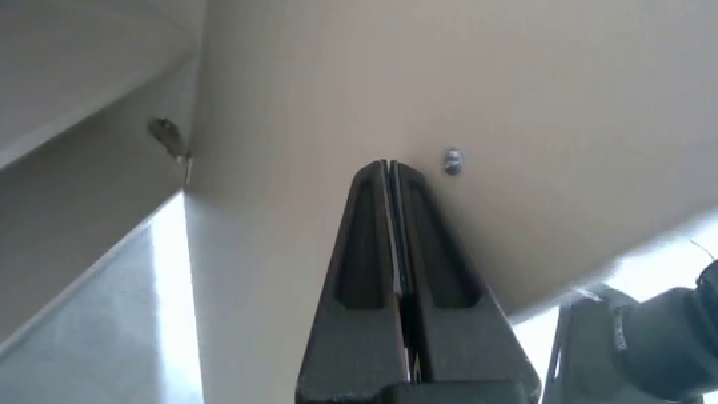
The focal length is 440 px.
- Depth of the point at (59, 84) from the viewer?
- 38.5 centimetres
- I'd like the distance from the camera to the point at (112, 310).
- 66.6 centimetres
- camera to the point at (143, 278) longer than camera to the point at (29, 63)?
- Yes
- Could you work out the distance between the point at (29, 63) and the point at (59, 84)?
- 3.4 centimetres
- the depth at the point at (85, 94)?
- 39.1 centimetres
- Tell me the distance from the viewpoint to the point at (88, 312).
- 65.0 centimetres
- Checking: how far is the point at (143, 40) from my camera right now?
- 44.8 centimetres
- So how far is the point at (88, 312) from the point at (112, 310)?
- 3.2 centimetres
